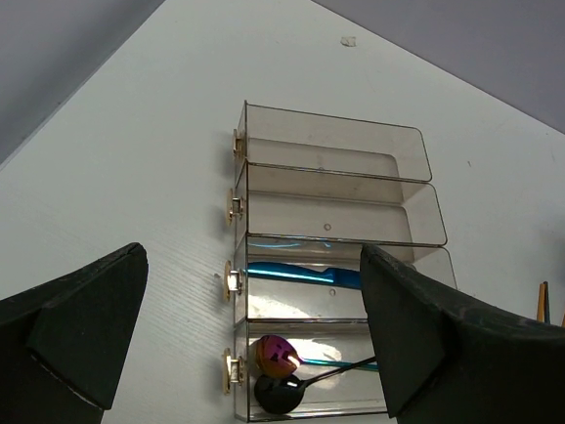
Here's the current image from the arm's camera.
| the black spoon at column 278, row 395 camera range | 34 centimeters |
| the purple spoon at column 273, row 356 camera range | 35 centimeters |
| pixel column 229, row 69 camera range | 52 centimeters |
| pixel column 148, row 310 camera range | 37 centimeters |
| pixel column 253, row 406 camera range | 36 centimeters |
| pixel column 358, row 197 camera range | 48 centimeters |
